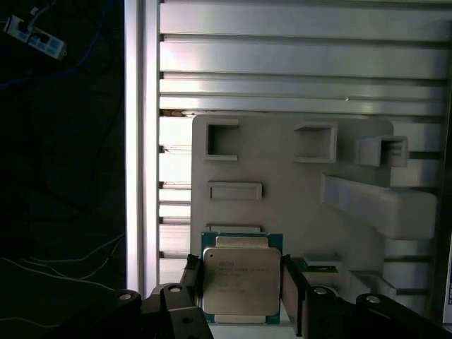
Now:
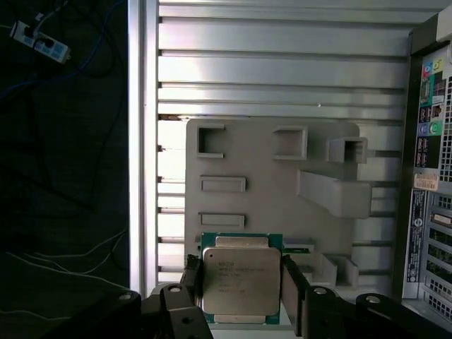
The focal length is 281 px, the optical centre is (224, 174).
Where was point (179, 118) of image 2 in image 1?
[184, 114]
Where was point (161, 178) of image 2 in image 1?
[163, 183]
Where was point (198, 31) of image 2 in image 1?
[206, 12]
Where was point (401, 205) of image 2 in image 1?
[442, 215]
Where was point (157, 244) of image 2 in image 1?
[159, 257]
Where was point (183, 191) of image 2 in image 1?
[188, 199]
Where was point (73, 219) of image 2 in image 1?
[69, 223]
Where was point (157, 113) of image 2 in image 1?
[159, 108]
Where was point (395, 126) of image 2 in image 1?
[435, 124]
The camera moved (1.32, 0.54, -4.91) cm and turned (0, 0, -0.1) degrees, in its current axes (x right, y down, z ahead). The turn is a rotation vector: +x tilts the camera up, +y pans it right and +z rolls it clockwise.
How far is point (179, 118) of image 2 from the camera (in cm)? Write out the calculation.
Match in image 1: (184, 114)
Lens distortion: small
With the camera's turn undone = (184, 114) rotated by (0, 0, 0.1) degrees = (184, 114)
Shift in x = 184 - 179 = 5 px, too small to triangulate
Estimated depth: about 35.7 cm
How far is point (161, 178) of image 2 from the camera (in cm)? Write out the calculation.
Match in image 1: (163, 183)
Lens distortion: small
With the camera's turn undone = (163, 183) rotated by (0, 0, 0.1) degrees = (163, 183)
Shift in y = 183 - 178 = 5 px, too small to triangulate
Estimated depth: about 36.3 cm
